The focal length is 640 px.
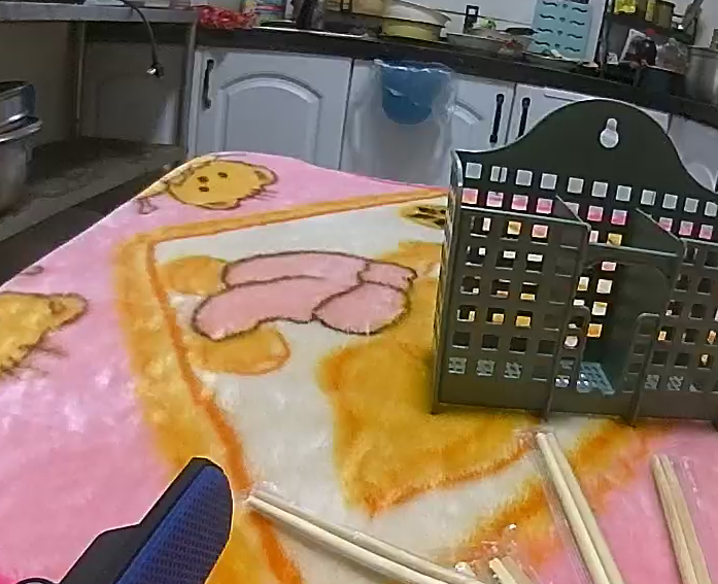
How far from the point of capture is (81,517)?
220mm

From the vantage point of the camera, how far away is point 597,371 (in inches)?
12.86

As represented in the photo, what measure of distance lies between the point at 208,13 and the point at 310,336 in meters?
1.39

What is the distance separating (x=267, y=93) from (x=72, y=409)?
1403 millimetres

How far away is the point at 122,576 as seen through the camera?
77 millimetres

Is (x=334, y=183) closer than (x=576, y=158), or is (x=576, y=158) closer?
(x=576, y=158)

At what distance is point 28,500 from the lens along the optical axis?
0.22 m

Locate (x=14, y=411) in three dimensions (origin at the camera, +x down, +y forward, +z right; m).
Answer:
(0.056, 0.276, -0.172)

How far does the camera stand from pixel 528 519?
0.792 ft

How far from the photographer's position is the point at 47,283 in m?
0.41

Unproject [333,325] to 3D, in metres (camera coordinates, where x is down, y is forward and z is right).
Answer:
(0.021, 0.395, -0.016)

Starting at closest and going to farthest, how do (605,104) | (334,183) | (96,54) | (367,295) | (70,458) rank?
(70,458) < (605,104) < (367,295) < (334,183) < (96,54)

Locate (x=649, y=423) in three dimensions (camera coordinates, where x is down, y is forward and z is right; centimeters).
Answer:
(7.3, 31.4, 15.6)

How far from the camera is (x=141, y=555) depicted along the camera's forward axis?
8.3 centimetres

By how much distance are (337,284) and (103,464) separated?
0.24 meters

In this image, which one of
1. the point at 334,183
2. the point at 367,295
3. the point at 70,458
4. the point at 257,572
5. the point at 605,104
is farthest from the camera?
the point at 334,183

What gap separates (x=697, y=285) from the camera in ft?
0.93

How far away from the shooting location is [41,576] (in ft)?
0.62

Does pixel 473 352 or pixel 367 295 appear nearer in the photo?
pixel 473 352

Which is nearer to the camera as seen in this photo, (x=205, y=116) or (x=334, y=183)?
(x=334, y=183)

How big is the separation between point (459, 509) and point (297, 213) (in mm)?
415

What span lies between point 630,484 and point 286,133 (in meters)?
1.46

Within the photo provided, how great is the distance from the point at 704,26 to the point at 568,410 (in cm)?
201.2
